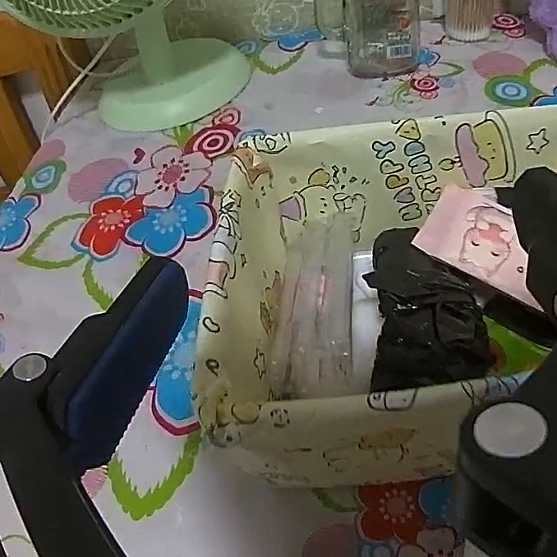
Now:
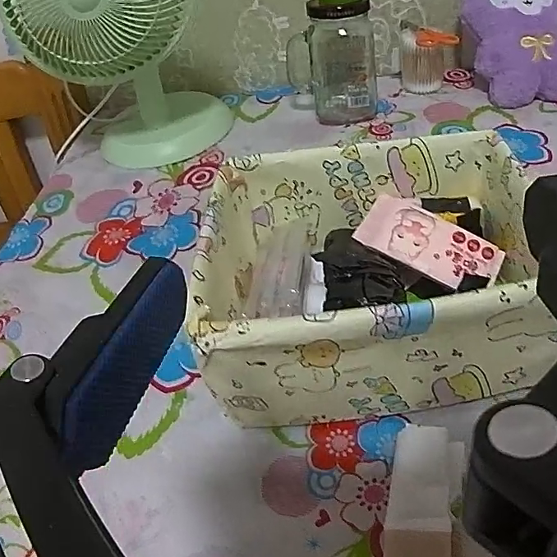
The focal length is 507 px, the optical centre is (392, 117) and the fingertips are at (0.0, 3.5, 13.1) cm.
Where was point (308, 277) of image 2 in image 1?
[355, 293]
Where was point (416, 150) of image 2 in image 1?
[491, 128]
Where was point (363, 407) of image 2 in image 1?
[431, 471]
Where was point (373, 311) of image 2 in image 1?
[467, 389]
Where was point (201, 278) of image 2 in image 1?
[215, 326]
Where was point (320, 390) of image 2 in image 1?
[381, 465]
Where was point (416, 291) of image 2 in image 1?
[493, 313]
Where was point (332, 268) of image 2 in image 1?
[392, 298]
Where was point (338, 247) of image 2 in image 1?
[395, 258]
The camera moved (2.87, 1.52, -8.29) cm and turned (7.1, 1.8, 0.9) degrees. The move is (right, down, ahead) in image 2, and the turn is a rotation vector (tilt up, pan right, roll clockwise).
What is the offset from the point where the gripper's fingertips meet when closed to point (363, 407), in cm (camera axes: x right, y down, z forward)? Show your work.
In image 1: (431, 471)
Lens distortion: too large to triangulate
Estimated depth ≈ 24.1 cm
Right of the camera ≈ -1.6 cm
Down from the camera ≈ 15.6 cm
Offset = (right, down, depth) - fingertips = (-1.6, 15.6, 24.1) - (0.0, 3.5, 13.1) = (-1.6, 12.1, 11.0) cm
Between the fingers? no
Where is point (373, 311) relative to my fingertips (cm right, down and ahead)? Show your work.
In image 1: (467, 389)
Lens distortion: too large to triangulate
Estimated depth ≈ 20.9 cm
Right of the camera ≈ -0.8 cm
Down from the camera ≈ 8.5 cm
Offset = (right, down, depth) - fingertips = (-0.8, 8.5, 20.9) - (0.0, 3.5, 13.1) = (-0.8, 5.0, 7.8) cm
Between the fingers? no
